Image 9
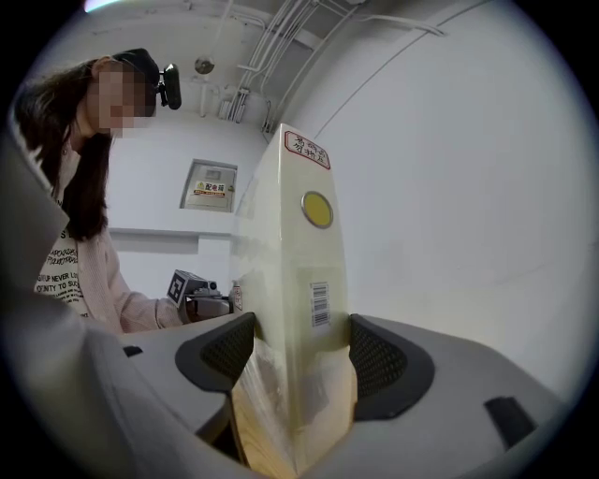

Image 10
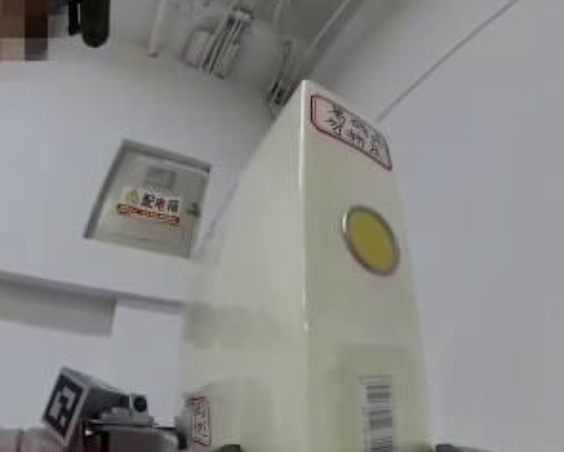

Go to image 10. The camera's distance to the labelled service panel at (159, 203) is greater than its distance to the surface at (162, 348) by 30.4 cm.
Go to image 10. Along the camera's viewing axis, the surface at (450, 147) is 73.3 cm out.
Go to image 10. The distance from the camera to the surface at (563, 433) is 25.8 cm.
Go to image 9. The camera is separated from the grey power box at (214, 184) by 115.2 cm.
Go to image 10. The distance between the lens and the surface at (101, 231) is 117.4 cm.
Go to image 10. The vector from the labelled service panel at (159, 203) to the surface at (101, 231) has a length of 28.2 cm.
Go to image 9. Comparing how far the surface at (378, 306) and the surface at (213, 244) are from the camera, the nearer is the surface at (378, 306).
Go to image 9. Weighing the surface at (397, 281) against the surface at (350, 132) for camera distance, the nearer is the surface at (397, 281).
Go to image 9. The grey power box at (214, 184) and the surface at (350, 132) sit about 120.0 cm from each other.
